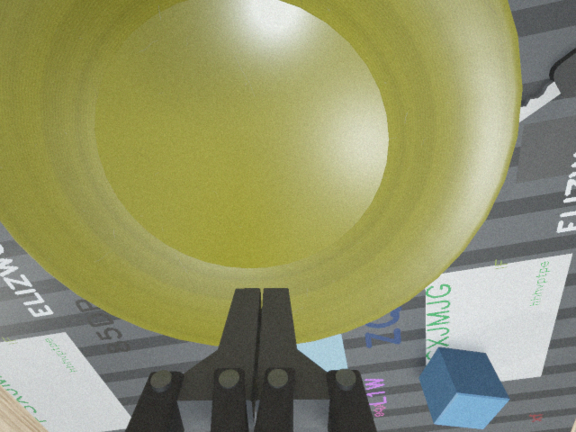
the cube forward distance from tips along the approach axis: 67 millimetres.
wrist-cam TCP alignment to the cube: Right by 121 millimetres, down by 141 millimetres.
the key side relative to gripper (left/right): Right.
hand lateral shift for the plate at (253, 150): Left by 9 millimetres.
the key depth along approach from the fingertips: 91 millimetres.
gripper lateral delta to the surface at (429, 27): Right by 64 millimetres.
